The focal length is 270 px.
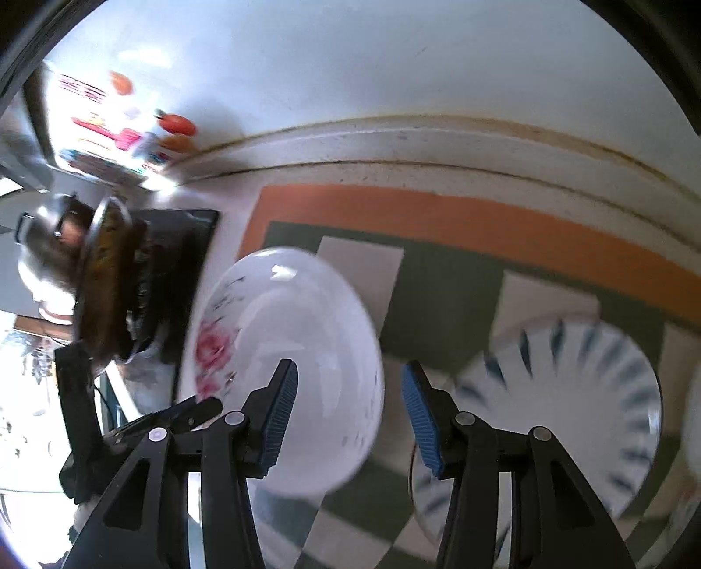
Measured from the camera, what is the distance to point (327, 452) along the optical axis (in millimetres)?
175

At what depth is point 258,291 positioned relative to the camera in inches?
8.57

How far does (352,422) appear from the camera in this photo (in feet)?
0.558

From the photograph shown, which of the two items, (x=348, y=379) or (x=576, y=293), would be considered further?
(x=348, y=379)

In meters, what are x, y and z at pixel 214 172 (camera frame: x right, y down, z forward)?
(-0.188, -0.174, 0.312)

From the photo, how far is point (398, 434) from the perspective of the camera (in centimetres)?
16.5

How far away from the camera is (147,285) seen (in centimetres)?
29.9

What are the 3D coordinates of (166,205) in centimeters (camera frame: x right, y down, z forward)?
(-34.4, -17.3, 40.3)

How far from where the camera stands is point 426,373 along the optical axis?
164 millimetres

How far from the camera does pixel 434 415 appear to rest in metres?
0.078

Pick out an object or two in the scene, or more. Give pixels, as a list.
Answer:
- white wall [394,66]
- pan [101,280]

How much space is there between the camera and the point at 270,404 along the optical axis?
83 millimetres

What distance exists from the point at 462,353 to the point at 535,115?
0.155 m

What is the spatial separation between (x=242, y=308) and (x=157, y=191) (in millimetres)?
471

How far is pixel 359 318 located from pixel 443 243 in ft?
0.245

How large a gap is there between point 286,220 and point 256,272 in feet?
0.201

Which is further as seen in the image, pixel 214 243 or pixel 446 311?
pixel 214 243
